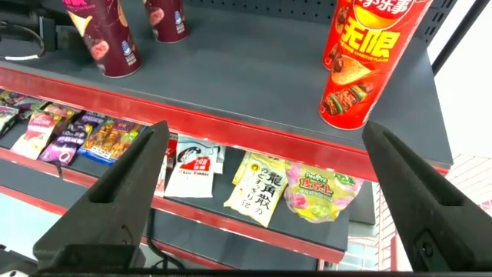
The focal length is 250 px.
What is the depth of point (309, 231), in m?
0.65
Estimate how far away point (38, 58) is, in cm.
42.7
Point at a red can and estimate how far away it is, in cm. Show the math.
Location: (166, 20)
Opposite edges: (151, 23), (183, 16)
Apparent span = sqrt((183 - 151)^2 + (23 - 16)^2) = 33 px
Physical span ≈ 5.7 cm
Distance from the camera = focal length * physical span / apparent span = 250 * 5.7 / 33 = 43.2 cm
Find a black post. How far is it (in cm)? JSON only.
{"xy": [447, 54], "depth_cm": 64.1}
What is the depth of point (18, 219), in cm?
115.2
